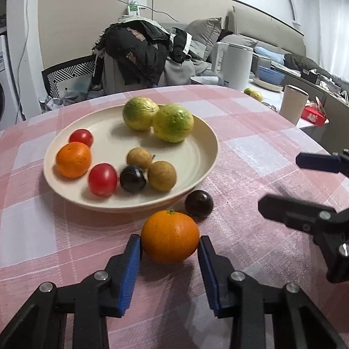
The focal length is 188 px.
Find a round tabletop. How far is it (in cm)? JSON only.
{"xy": [251, 158], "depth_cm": 25.2}
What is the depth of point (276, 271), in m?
0.14
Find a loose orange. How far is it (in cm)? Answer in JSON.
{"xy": [170, 237], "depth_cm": 12.0}
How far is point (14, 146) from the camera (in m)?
0.27
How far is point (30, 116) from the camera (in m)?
1.08
